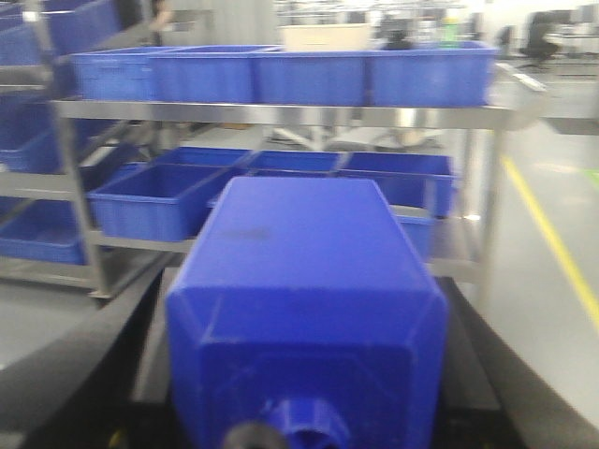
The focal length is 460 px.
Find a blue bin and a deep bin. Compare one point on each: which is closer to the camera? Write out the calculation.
Blue bin: pixel (427, 77), depth: about 127.4 cm
Deep bin: pixel (159, 203), depth: about 170.8 cm
Comparison: 127.4 < 170.8
Closer: blue bin
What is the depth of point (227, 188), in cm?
12.2
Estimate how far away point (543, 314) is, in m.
2.136
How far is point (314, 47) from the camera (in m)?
1.549
